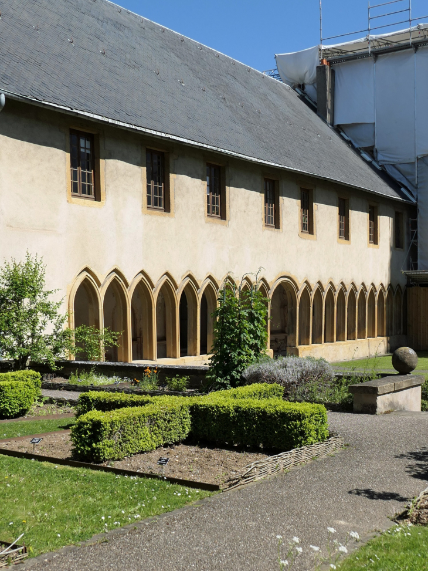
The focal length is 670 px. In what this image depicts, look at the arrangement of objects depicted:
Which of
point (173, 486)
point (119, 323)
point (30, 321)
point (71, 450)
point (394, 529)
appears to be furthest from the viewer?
point (119, 323)

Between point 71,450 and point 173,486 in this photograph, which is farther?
point 71,450

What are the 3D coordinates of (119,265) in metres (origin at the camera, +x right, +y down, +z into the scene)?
(-2.17, -0.46, 15.55)

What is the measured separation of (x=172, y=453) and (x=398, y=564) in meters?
3.80

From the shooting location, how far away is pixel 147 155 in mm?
16625

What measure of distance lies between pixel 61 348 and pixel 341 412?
6.00 metres

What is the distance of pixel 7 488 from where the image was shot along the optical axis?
615 cm

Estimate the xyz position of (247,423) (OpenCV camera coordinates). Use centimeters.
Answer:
(40, 166, 811)

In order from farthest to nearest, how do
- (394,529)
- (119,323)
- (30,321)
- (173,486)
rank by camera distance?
1. (119,323)
2. (30,321)
3. (173,486)
4. (394,529)

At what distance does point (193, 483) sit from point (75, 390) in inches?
262

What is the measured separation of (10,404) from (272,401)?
4203mm

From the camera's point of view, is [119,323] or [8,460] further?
[119,323]

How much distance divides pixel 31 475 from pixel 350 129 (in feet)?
83.6

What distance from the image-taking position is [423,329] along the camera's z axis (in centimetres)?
2812

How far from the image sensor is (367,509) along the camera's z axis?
5617 millimetres

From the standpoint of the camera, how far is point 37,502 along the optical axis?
5.76m

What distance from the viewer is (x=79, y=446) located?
7.29 meters

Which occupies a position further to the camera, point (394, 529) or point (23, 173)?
point (23, 173)

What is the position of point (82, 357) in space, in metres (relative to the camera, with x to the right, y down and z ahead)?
(-3.16, 1.74, 16.25)

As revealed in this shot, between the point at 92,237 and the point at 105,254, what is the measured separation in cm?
51

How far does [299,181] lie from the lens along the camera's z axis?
71.5 ft

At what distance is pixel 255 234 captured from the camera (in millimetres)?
19828

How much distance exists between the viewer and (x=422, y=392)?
12.4 meters
